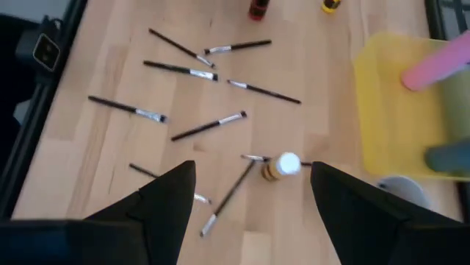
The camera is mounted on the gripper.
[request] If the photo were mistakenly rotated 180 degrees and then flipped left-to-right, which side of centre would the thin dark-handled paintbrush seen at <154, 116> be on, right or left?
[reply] left
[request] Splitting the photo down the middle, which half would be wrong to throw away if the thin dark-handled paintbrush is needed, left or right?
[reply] left
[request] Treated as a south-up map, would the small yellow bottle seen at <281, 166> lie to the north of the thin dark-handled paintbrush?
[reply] yes
